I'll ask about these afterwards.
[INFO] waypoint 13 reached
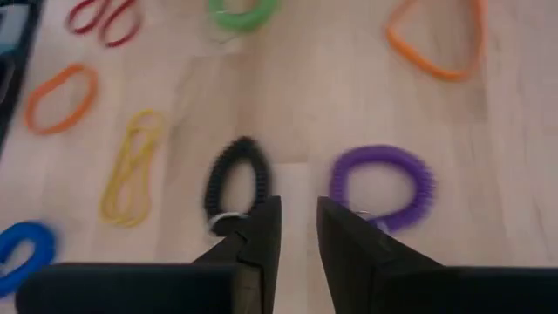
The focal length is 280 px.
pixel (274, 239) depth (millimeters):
88
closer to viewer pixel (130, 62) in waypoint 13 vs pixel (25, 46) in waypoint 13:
pixel (130, 62) in waypoint 13
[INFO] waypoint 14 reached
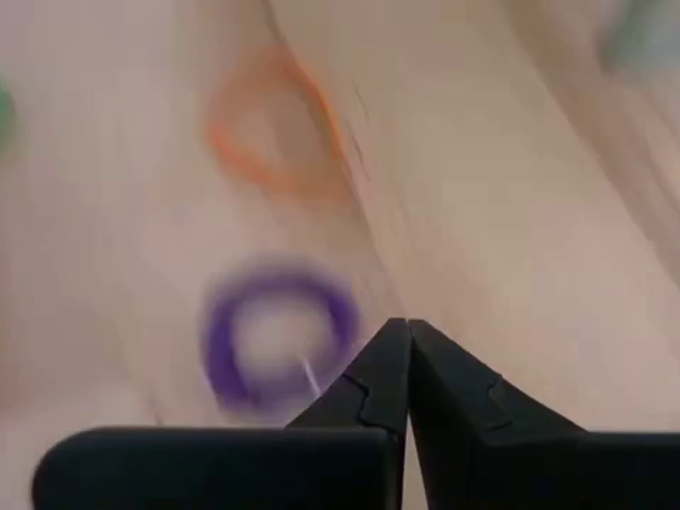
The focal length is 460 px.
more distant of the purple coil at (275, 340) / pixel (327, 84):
pixel (327, 84)
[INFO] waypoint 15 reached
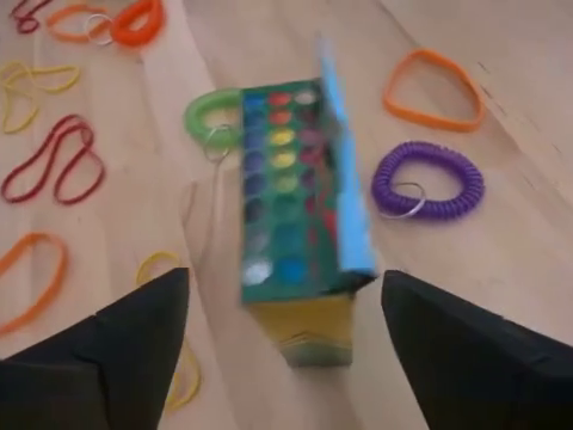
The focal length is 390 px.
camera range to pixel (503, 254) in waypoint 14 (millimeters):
175
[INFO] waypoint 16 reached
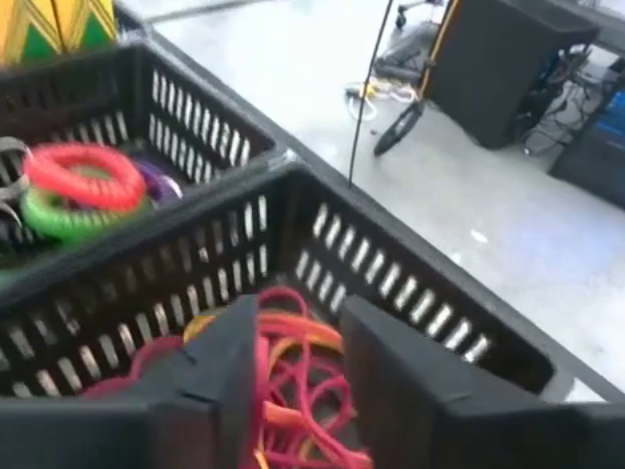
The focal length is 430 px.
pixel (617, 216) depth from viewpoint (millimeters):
2008
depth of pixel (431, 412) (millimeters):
62
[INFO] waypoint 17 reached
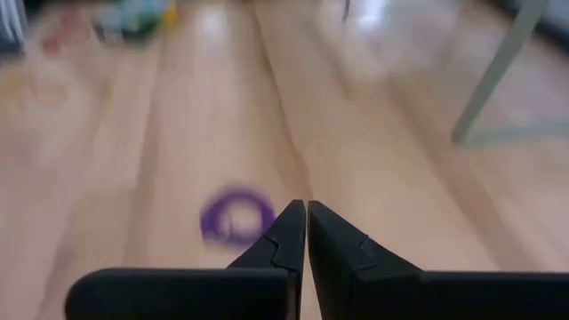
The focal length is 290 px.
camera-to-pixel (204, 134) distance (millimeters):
276
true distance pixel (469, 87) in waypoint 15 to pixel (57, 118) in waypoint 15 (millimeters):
283
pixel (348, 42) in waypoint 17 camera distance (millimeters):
394
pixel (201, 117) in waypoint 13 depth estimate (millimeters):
185
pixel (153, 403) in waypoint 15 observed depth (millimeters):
78
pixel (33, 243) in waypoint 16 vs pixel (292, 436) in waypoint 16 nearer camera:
pixel (292, 436) in waypoint 16
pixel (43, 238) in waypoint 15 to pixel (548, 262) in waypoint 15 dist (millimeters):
267
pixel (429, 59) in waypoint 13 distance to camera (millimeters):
160
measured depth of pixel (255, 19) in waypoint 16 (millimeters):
2800
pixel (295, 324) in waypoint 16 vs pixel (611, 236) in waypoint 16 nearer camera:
pixel (295, 324) in waypoint 16
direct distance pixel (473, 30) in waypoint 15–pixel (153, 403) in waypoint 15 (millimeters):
290
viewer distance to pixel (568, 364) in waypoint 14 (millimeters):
160
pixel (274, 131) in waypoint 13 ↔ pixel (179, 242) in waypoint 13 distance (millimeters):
87
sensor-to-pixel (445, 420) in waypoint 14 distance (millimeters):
69
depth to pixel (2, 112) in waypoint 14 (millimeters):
182
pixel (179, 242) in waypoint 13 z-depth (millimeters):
166
